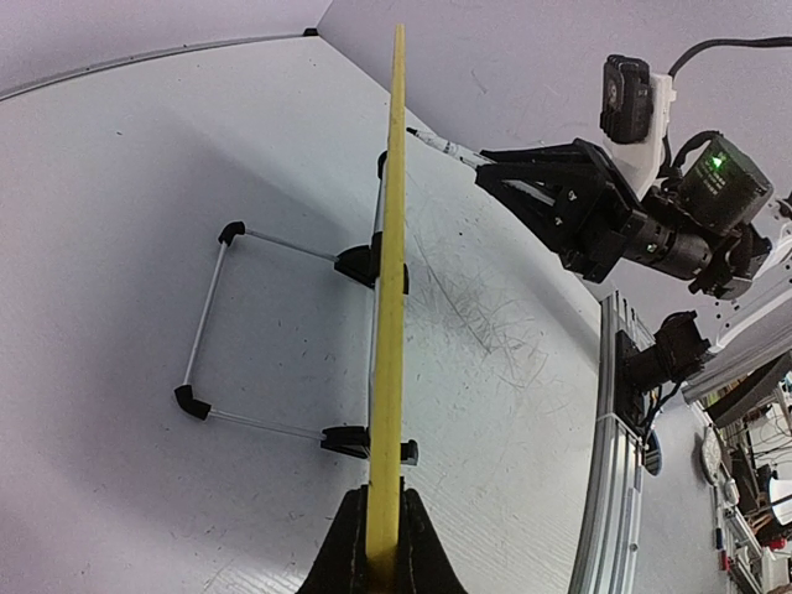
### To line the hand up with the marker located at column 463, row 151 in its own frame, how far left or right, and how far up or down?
It's 2.0 inches to the right and 2.2 inches up in the gripper's frame.

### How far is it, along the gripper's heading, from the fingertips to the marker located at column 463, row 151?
That'd be 8.6 inches.

